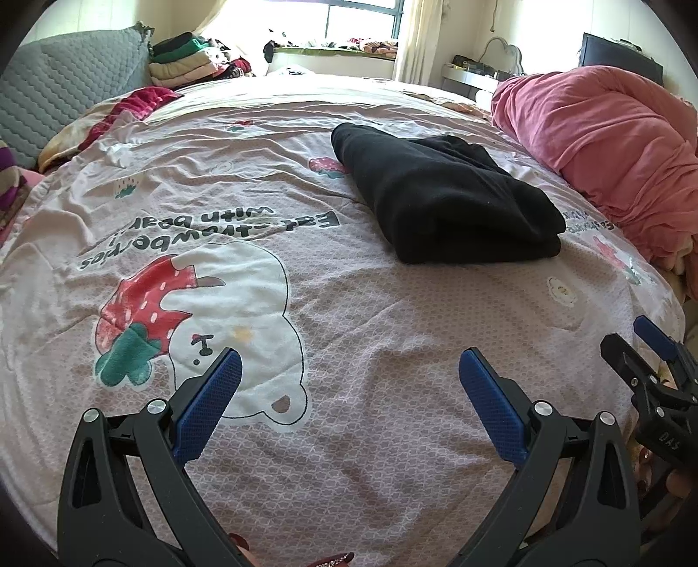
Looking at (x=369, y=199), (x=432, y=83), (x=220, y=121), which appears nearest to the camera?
(x=369, y=199)

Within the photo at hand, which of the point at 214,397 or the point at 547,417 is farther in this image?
the point at 214,397

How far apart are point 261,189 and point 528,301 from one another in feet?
0.944

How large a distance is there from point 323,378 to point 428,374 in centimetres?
5.8

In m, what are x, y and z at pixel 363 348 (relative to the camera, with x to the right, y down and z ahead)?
(0.008, 0.039, 0.147)

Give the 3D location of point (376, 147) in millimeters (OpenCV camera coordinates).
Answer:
(27, -129, 241)

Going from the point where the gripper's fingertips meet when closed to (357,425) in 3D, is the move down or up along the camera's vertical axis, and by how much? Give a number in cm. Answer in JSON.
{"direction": "down", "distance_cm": 3.6}

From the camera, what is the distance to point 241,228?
220mm

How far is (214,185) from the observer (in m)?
0.275

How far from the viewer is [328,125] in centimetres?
46.4

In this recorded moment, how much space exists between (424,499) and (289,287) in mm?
149

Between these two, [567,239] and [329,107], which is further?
[329,107]

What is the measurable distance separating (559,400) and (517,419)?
0.115 metres

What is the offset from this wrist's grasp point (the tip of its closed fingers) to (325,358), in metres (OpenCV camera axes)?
(-0.012, 0.009, 0.010)

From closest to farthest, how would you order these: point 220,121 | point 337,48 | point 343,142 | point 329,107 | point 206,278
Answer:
point 206,278
point 343,142
point 220,121
point 329,107
point 337,48

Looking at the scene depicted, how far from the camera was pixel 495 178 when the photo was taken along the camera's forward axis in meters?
0.208

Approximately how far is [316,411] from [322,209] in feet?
0.633

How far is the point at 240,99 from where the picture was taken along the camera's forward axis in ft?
2.232

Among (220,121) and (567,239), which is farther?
(220,121)

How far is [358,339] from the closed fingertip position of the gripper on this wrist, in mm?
21

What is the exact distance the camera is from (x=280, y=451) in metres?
0.102

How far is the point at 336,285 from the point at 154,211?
218mm

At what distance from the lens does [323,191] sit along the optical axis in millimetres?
281

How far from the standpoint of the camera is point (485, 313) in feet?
0.566

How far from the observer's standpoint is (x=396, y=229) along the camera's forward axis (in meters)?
0.187

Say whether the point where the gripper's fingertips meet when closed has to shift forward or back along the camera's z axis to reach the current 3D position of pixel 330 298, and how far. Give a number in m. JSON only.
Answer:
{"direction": "forward", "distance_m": 0.039}

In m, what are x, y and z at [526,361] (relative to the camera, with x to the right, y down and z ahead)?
(0.119, 0.056, 0.145)
